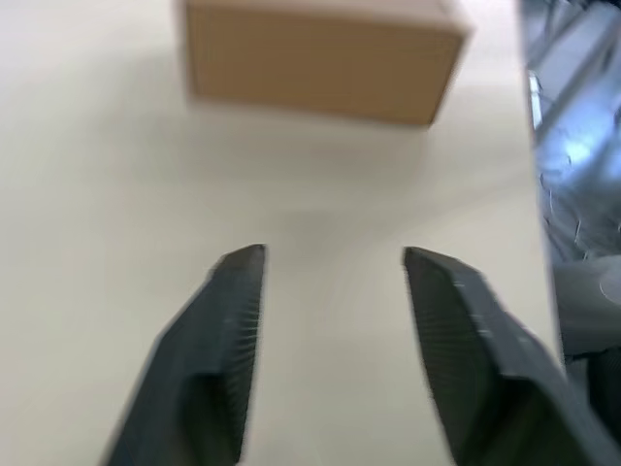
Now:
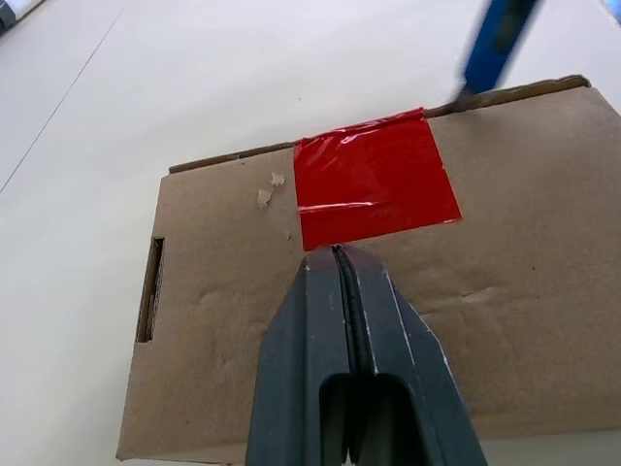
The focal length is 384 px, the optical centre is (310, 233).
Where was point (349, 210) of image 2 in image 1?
out of view
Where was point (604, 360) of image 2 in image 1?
[447, 36]
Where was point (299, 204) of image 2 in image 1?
out of view
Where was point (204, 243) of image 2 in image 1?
out of view
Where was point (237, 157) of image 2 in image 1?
out of view
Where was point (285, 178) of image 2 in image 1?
out of view
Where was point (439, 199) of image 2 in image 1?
out of view
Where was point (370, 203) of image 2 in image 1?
out of view
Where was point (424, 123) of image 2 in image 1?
out of view
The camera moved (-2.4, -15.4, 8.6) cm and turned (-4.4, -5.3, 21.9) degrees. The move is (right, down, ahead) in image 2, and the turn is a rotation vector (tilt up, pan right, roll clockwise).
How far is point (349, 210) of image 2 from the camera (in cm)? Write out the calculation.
Same point in image 1: out of view, so can't triangulate
Depth ≈ 11.4 cm
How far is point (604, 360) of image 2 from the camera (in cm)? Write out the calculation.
Same point in image 1: (447, 36)
Lens distortion: too large to triangulate
Depth ≈ 8.0 cm
